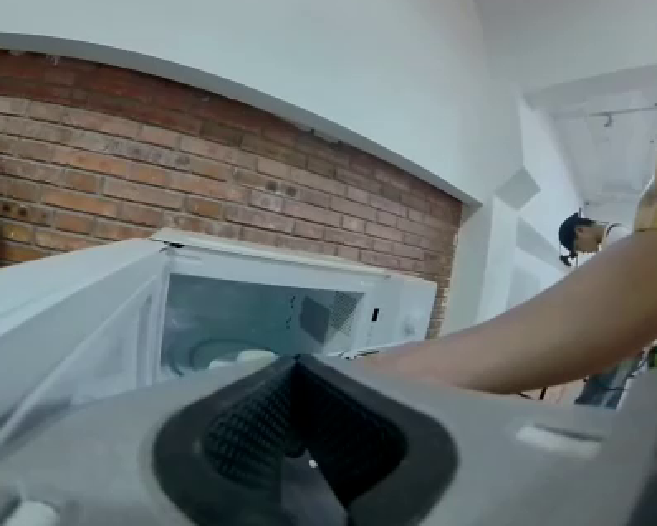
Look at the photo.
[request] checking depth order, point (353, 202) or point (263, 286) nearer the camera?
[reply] point (263, 286)
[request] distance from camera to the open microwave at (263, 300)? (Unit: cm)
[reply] 59.1
